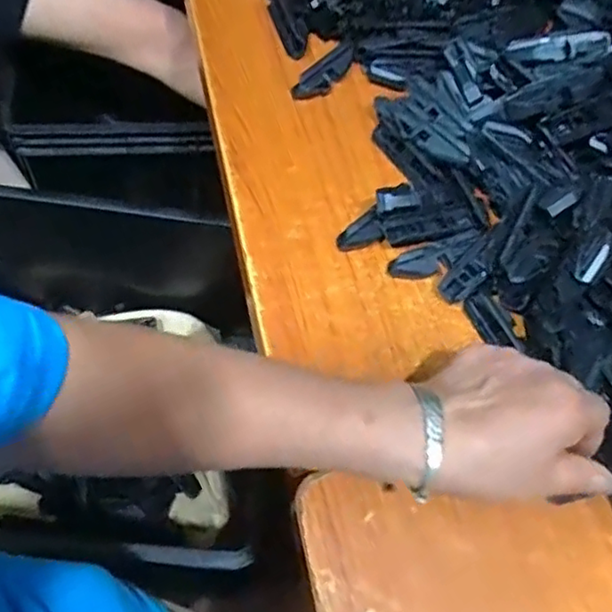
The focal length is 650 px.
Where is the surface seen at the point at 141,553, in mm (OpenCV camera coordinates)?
(-157, 236, 615)

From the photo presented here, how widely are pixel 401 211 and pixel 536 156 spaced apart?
111 millimetres

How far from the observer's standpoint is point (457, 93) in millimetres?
518

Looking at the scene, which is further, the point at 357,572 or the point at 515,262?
the point at 515,262

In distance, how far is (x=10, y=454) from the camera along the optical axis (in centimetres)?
30.8

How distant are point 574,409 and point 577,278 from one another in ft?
0.354

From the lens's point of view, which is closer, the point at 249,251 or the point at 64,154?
the point at 249,251

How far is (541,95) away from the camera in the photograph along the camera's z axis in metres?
0.468

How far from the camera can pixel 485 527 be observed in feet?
1.240

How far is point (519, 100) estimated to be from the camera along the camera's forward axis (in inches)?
18.51

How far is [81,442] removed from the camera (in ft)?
1.038

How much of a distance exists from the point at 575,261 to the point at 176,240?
0.647 m

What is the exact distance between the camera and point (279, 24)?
0.575 m

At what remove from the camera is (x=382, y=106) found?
1.704 feet

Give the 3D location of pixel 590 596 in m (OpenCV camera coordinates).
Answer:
(0.163, 0.167, 0.370)

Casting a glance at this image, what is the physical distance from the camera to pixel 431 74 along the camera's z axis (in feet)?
1.751

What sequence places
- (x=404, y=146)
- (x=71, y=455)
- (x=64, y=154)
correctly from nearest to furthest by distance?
(x=71, y=455)
(x=404, y=146)
(x=64, y=154)

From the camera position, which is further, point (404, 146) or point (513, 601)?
point (404, 146)

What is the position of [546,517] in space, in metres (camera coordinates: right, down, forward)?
(0.144, 0.127, 0.387)

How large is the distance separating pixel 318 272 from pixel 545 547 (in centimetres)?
22.5

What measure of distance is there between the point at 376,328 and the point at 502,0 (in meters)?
0.383

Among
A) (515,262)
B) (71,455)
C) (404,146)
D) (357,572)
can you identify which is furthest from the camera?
(404,146)

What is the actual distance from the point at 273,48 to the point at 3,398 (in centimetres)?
40.4
